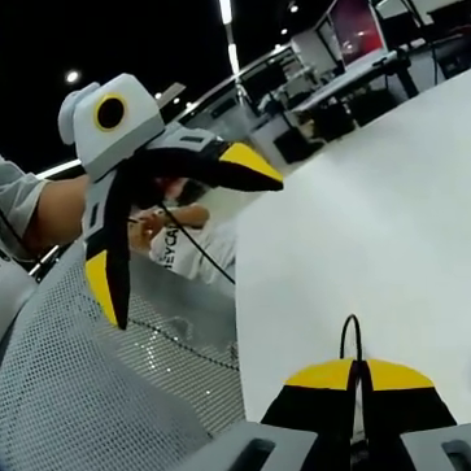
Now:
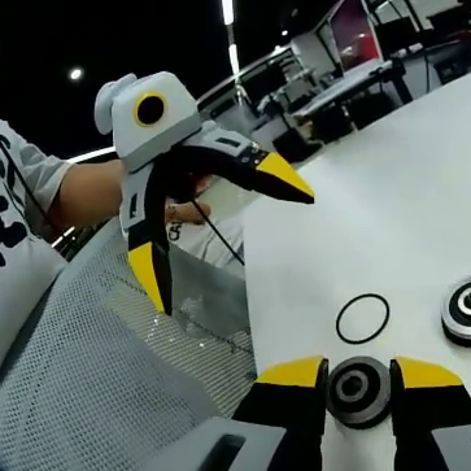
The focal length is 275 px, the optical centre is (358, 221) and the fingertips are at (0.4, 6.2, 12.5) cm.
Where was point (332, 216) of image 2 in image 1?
[332, 216]
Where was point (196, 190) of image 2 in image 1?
[166, 197]
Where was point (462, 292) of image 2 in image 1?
out of view
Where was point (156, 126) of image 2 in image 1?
[116, 130]
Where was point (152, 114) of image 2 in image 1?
[112, 118]
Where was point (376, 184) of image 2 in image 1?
[378, 181]
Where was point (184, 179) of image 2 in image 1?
[149, 189]
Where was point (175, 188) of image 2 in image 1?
[142, 196]
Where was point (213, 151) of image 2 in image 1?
[177, 150]
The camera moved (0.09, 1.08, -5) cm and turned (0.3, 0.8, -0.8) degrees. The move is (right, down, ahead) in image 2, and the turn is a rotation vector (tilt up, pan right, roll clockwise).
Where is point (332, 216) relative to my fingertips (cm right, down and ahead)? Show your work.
In image 1: (332, 216)
Lens distortion: small
With the camera's turn undone = (332, 216) rotated by (-0.3, -0.8, 0.8) degrees = (328, 217)
Disparity in x = 328 - 332 = -4 px, too small to triangulate
Depth: about 33.4 cm
Right of the camera = (x - centre x) * depth / focal length = (332 - 358) * 33.4 / 275 = -3.2 cm
Down from the camera = (y - centre y) * depth / focal length = (216 - 221) * 33.4 / 275 = -0.6 cm
From the fingertips = (right, down, depth) - fingertips = (-3.2, -0.6, 33.4) - (0.4, 6.2, 12.5) = (-3.6, -6.8, 20.9) cm
Would closing now pinch that exact spot? no
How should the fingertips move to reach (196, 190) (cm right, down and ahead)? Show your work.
In image 1: (166, 197)
Lens distortion: too large to triangulate
Depth: about 23.1 cm
Right of the camera: about -15.7 cm
Down from the camera: about -3.0 cm
From the fingertips = (right, down, depth) - fingertips = (-15.7, -3.0, 23.1) - (0.4, 6.2, 12.5) = (-16.1, -9.2, 10.6) cm
Would closing now pinch that exact spot? no
